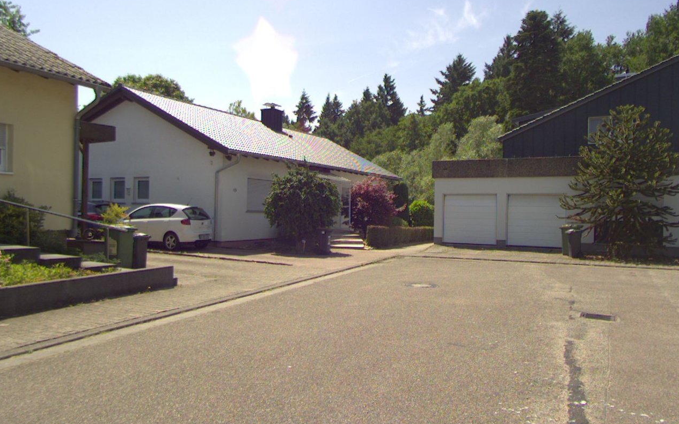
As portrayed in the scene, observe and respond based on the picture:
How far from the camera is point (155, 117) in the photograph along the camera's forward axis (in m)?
21.5

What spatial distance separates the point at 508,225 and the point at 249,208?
10.8 m

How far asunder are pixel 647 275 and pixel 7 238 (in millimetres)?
14021

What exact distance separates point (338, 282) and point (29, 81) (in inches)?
300

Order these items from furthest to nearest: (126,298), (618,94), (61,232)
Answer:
(618,94) > (61,232) > (126,298)

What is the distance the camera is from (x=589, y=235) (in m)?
20.9

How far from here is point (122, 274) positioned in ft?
29.1

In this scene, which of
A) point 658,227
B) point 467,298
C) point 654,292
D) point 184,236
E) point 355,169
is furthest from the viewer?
point 355,169

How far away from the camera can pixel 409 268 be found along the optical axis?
1365cm

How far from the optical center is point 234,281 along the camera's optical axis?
10644mm

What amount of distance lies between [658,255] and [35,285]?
1829 cm

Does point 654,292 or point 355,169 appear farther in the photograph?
point 355,169

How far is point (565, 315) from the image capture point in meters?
7.98

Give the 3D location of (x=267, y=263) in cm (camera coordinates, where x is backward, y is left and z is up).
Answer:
(-1408, 195, -133)

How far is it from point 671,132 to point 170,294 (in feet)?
67.2

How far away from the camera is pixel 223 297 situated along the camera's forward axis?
345 inches

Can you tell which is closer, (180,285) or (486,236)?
(180,285)

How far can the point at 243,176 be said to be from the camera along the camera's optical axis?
21277 mm

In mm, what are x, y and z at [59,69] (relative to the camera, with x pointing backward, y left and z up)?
(-10718, 5801, 2838)

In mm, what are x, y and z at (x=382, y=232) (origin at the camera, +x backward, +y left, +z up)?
(-23695, -1915, -899)

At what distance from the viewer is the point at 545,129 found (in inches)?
911

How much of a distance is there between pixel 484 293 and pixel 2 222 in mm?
9015
